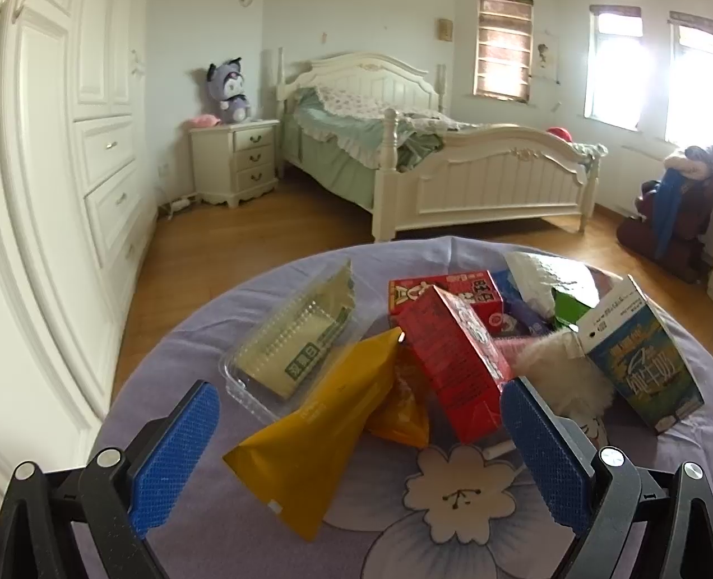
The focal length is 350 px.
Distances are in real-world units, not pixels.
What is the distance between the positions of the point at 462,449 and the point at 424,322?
0.082 metres

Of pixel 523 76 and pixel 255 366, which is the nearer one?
pixel 255 366

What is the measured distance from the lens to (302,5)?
241.1cm

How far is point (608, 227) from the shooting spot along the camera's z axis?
2414 mm

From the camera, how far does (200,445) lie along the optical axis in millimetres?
92

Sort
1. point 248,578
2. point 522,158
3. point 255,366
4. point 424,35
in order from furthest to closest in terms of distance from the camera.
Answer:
1. point 424,35
2. point 522,158
3. point 255,366
4. point 248,578

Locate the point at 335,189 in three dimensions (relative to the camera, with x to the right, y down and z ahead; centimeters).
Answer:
(-12.3, -59.1, 198.2)

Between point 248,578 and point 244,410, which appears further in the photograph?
point 244,410

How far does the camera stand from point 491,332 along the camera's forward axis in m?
0.255

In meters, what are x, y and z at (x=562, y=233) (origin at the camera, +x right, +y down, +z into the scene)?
(1.466, -0.400, 2.133)

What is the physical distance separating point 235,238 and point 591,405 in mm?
1904

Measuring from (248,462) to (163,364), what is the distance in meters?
0.140

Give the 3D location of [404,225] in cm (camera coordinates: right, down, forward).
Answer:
(22.5, -30.0, 160.2)

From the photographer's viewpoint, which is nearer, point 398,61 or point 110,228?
point 110,228

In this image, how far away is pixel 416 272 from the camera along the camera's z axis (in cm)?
36.0

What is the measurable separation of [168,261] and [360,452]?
174.0 centimetres

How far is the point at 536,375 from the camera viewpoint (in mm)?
184

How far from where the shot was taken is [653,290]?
1504 mm

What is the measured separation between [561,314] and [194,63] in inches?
108.86

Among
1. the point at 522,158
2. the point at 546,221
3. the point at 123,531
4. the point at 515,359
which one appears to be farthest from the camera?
the point at 546,221

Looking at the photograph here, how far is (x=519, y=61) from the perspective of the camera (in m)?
2.987

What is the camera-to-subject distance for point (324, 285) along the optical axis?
28.3 centimetres

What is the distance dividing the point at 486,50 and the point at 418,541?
14.222ft
